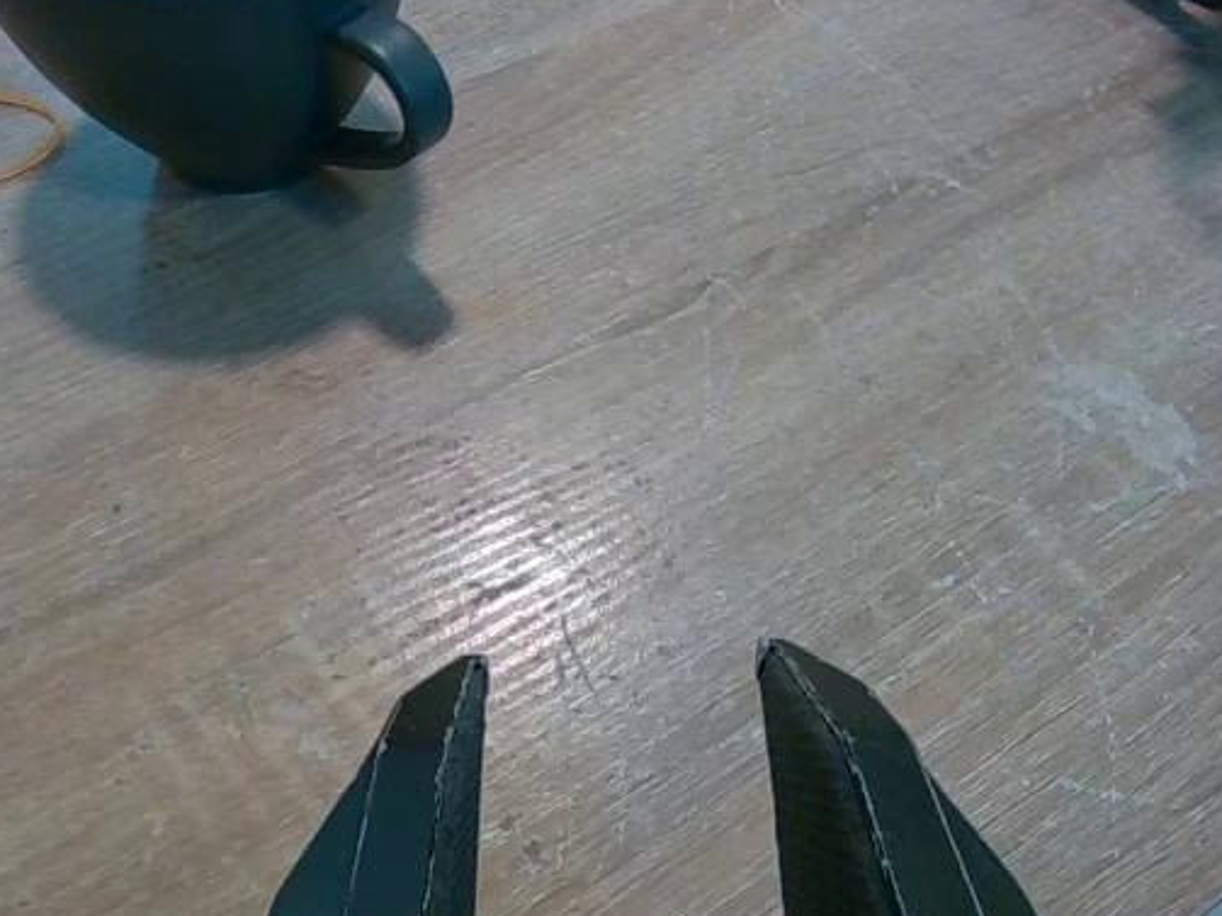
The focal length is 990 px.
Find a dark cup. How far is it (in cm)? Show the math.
Location: (215, 61)
Endpoints: (52, 83), (448, 83)
Span in pixels = 448 - 52 = 396 px
True span ≈ 8.3 cm
Distance = focal length * true span / span in pixels = 990 * 8.3 / 396 = 20.8 cm
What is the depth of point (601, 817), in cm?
16.7
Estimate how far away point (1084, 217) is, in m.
0.239
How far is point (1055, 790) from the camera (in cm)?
17.1
